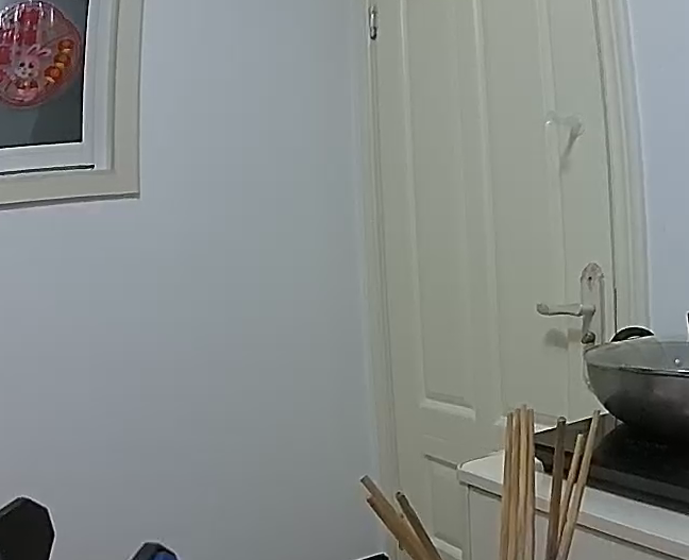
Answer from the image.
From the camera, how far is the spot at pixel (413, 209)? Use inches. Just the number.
69.7

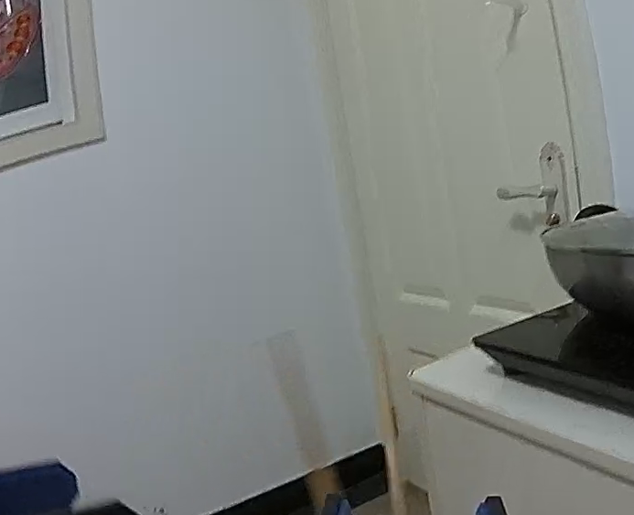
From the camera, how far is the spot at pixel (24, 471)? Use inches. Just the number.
6.4

